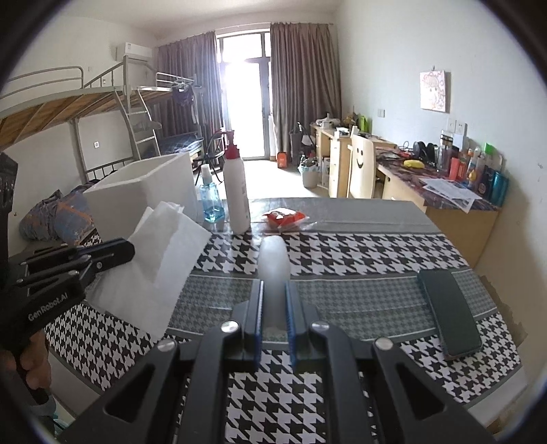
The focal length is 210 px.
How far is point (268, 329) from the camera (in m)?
0.11
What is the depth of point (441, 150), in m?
0.77
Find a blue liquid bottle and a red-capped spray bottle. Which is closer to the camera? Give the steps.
Blue liquid bottle: pixel (213, 210), depth ≈ 45.1 cm
Red-capped spray bottle: pixel (234, 170), depth ≈ 34.9 cm
Comparison: 34.9 < 45.1
Answer: red-capped spray bottle
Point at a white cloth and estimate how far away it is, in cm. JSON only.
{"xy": [141, 290], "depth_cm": 14.9}
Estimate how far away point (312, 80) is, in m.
2.85
